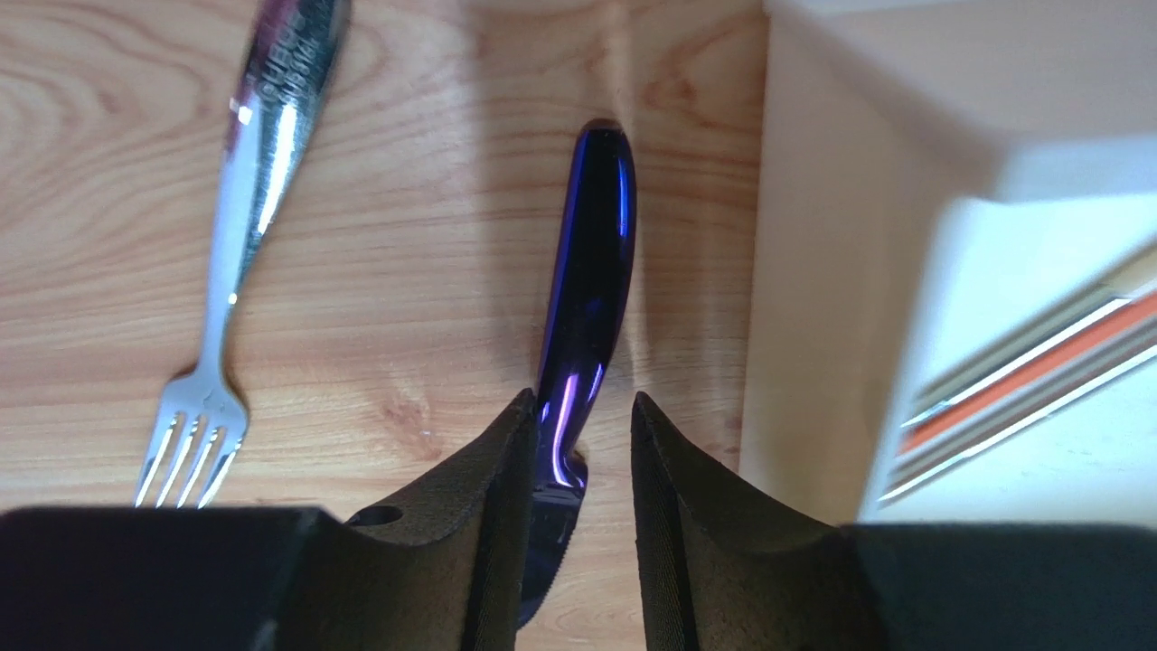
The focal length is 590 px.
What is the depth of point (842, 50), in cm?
9.0
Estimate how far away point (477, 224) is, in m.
0.128
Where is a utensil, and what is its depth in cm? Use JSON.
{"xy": [597, 240], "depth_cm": 12.5}
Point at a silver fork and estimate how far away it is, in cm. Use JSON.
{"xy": [295, 98], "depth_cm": 10.7}
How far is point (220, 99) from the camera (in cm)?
11.2
